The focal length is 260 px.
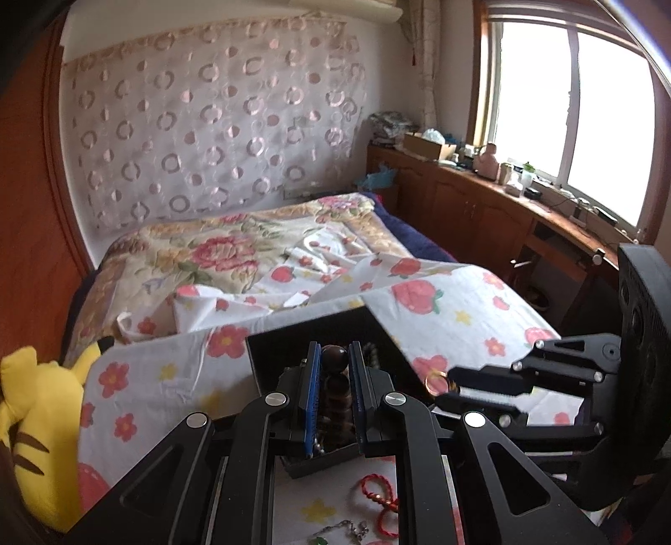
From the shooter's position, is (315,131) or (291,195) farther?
(291,195)

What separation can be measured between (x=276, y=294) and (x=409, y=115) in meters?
2.053

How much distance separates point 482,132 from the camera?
1469 mm

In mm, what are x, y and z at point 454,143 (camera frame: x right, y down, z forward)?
(902, -1067, 1576)

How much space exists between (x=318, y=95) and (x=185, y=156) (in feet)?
3.518

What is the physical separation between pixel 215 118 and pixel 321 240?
1.286 m

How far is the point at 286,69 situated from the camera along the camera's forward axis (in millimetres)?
1339

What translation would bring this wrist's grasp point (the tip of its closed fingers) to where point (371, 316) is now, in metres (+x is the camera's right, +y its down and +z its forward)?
(0.038, -0.003, 0.129)

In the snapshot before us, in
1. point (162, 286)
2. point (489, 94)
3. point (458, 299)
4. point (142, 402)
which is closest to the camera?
point (142, 402)

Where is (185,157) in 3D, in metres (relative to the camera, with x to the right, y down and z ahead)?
(-1.054, -0.906, 1.440)

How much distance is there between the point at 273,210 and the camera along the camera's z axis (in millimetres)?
1261

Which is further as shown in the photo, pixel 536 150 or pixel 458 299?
pixel 536 150

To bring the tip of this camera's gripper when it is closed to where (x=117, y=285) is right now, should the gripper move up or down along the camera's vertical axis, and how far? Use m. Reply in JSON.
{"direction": "up", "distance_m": 0.034}

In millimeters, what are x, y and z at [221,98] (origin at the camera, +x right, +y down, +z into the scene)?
(-781, -1287, 1299)

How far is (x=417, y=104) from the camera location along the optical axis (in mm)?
1691

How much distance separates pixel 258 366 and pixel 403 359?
13.3 centimetres

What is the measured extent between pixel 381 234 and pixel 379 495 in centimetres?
102.8

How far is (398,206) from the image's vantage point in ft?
6.206

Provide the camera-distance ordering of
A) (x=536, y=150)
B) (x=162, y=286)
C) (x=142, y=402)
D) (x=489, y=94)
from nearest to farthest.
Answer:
1. (x=142, y=402)
2. (x=162, y=286)
3. (x=536, y=150)
4. (x=489, y=94)

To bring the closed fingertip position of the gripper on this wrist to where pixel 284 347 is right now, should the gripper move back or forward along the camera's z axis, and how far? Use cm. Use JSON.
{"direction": "forward", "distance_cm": 11.4}

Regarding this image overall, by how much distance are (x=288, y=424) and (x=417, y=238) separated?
1.108m

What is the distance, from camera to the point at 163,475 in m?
0.044

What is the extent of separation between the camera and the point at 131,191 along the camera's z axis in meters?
1.353

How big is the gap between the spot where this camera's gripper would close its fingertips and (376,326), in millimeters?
129

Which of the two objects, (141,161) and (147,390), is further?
(141,161)

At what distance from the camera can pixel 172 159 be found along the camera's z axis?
139.5 centimetres

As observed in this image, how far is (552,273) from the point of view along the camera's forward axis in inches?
46.03
